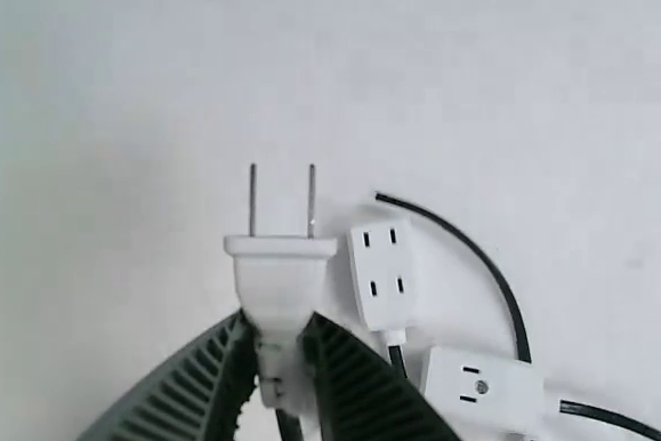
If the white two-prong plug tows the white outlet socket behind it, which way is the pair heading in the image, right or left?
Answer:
left
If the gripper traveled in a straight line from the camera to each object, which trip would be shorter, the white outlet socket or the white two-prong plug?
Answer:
the white two-prong plug
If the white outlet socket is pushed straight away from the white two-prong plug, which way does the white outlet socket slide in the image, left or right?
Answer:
right
